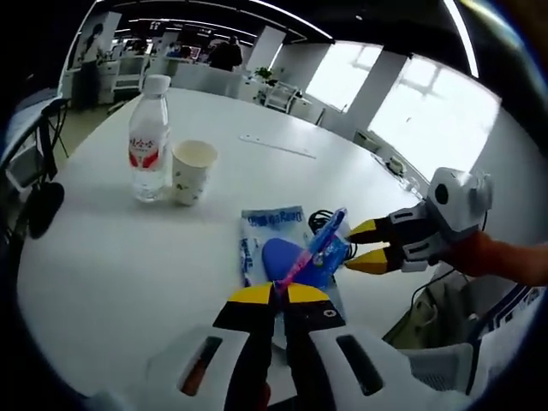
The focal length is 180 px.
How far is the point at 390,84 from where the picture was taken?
1998 millimetres

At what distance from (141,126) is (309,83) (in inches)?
185.32

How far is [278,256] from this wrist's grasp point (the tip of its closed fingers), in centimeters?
11.5

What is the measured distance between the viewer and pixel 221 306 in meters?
0.166

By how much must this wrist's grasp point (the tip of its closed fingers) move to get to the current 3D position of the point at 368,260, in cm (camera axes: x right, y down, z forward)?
(9.8, 1.0, 4.5)

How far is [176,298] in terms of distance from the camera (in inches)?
5.87

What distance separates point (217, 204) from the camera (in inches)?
10.86

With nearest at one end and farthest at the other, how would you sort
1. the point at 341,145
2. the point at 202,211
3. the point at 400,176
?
the point at 202,211 < the point at 341,145 < the point at 400,176

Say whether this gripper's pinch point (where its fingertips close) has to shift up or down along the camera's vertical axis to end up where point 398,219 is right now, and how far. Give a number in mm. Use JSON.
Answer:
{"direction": "up", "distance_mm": 31}

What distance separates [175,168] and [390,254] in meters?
0.277

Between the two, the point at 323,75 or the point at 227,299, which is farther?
the point at 323,75

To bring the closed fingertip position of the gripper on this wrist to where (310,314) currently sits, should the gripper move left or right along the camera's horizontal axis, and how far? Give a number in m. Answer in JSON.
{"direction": "right", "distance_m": 0.018}

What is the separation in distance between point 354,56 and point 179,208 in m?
4.180

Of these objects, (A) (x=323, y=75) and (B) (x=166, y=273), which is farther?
(A) (x=323, y=75)

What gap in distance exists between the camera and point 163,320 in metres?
0.124

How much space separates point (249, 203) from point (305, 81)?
15.680 feet

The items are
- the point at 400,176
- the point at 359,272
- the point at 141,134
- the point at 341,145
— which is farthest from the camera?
the point at 400,176

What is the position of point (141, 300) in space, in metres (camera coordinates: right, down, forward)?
(-0.142, 0.100, 0.125)

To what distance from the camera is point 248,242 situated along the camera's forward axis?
24.1cm

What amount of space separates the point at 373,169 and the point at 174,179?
109.6 cm

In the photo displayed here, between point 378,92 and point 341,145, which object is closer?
point 341,145

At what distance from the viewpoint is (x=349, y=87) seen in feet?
9.162

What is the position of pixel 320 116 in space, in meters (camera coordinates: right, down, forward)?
(0.764, -1.638, 3.018)

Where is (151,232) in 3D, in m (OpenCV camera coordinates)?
(-0.163, 0.036, 0.188)

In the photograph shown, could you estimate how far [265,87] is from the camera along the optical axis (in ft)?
9.275

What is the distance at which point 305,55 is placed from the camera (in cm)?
378.8

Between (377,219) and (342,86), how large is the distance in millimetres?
3818
